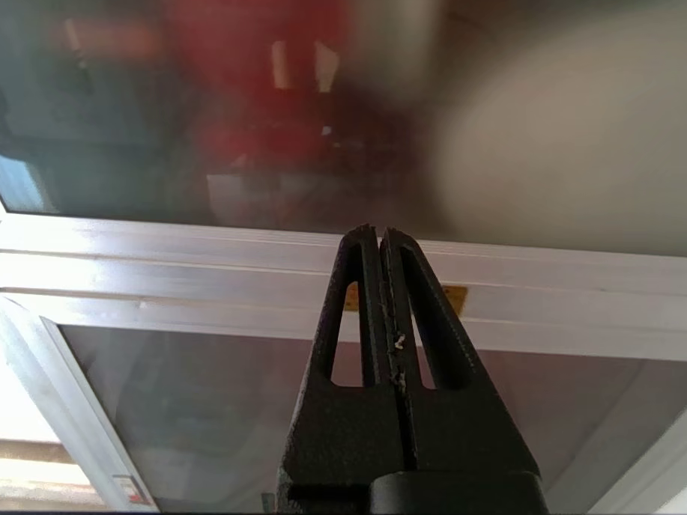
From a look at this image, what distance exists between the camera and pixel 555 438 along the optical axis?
48.6 cm

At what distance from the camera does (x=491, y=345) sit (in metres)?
0.386

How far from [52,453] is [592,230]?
3.727 feet

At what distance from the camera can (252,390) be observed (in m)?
0.434

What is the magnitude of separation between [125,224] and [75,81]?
9.7cm

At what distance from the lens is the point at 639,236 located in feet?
1.010

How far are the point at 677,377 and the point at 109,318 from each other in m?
0.463

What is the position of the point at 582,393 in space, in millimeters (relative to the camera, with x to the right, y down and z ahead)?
(209, 119, 425)

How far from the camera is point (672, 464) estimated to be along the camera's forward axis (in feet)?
1.648

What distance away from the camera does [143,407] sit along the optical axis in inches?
18.34

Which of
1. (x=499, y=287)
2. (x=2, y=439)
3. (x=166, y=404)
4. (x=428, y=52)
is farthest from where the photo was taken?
(x=2, y=439)

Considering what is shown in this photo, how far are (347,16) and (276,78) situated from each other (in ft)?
0.160

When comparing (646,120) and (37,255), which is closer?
(646,120)

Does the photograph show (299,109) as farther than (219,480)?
No

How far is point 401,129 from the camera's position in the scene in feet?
0.886

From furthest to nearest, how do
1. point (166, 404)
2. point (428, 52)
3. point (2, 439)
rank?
point (2, 439), point (166, 404), point (428, 52)

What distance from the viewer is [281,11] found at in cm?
23.3

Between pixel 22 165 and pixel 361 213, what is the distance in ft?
0.707

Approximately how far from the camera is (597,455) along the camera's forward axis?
1.660 feet

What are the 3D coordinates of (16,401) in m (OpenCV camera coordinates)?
(-0.628, 0.276, 0.914)

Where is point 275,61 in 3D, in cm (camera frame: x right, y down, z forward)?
(-3.5, -10.1, 25.0)

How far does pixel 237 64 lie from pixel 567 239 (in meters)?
0.227

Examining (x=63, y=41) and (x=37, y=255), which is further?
(x=37, y=255)
